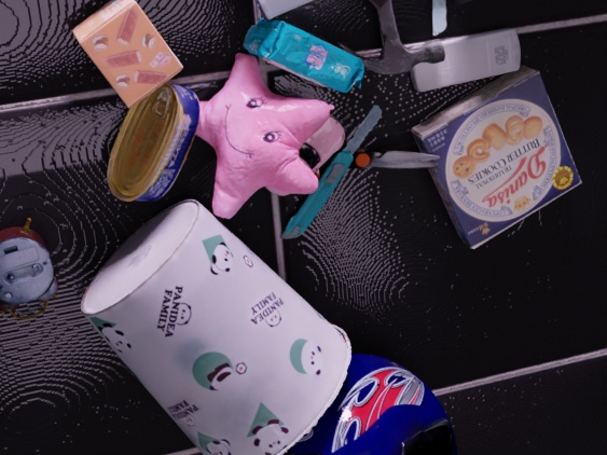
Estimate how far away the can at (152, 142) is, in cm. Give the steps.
Endpoints: (175, 84), (127, 201)
Real size ≈ 14.9 cm
Size in the image = √((175 - 127)² + (201 - 84)²) = 126 px
Focal length ≈ 990 px
Distance from the camera = focal length × real size / size in the image = 990 × 14.9 / 126 = 117.1 cm
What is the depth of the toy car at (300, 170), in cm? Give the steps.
Endpoints: (332, 116), (284, 196)
Real size ≈ 11.3 cm
Size in the image = √((332 - 284)² + (196 - 116)²) = 93 px
Distance from the camera = focal length × real size / size in the image = 990 × 11.3 / 93 = 120.3 cm
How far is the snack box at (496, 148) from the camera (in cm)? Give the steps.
Endpoints: (436, 186), (560, 124)
Real size ≈ 18.4 cm
Size in the image = √((560 - 436)² + (186 - 124)²) = 139 px
Distance from the camera = focal length × real size / size in the image = 990 × 18.4 / 139 = 131.1 cm
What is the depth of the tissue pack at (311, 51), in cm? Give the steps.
Endpoints: (248, 29), (360, 82)
Real size ≈ 14.8 cm
Size in the image = √((360 - 248)² + (82 - 29)²) = 124 px
Distance from the camera = focal length × real size / size in the image = 990 × 14.8 / 124 = 118.2 cm
